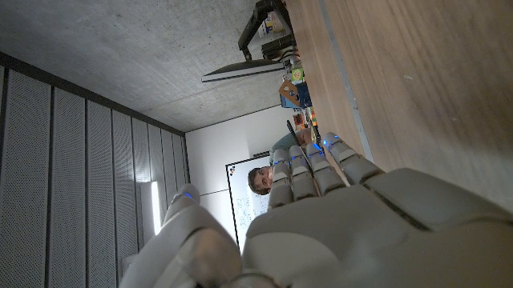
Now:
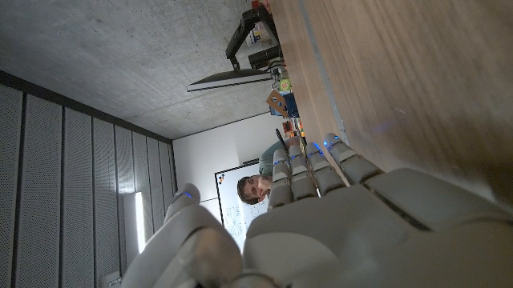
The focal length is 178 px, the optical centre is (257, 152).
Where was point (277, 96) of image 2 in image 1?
[290, 85]
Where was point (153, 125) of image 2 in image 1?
[167, 117]
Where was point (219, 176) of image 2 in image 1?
[229, 168]
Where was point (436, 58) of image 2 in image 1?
[439, 23]
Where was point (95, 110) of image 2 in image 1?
[114, 102]
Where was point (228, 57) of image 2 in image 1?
[240, 48]
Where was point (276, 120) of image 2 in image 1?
[287, 112]
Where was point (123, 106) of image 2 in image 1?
[140, 99]
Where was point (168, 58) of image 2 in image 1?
[182, 51]
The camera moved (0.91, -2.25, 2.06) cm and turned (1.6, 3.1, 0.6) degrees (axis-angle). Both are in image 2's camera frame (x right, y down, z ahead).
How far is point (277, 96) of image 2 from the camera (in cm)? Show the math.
In image 1: (290, 85)
Lens distortion: small
Without the rotation = (290, 85) rotated by (-1.6, -3.1, -0.6) degrees = (279, 91)
Parallax in y = 91 − 96 = -5 px, too small to triangulate
Depth ≈ 68.6 cm
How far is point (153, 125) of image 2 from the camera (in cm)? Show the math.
In image 1: (167, 117)
Lens distortion: small
Without the rotation = (167, 117) rotated by (-1.6, -3.1, -0.6) degrees = (155, 122)
Parallax in y = 122 − 125 = -3 px, too small to triangulate
Depth ≈ 205.7 cm
